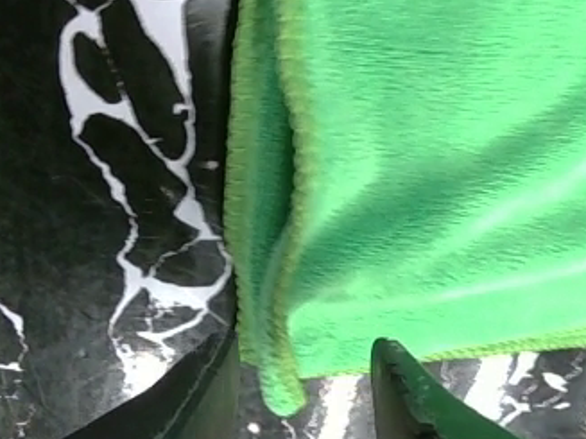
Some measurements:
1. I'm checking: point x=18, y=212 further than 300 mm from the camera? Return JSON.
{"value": false}
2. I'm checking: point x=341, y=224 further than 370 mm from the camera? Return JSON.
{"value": false}
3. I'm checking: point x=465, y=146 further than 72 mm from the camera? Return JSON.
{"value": true}
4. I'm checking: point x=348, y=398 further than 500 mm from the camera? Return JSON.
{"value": false}
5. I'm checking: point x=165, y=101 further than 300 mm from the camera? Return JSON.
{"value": false}
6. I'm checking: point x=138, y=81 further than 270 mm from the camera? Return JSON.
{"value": false}
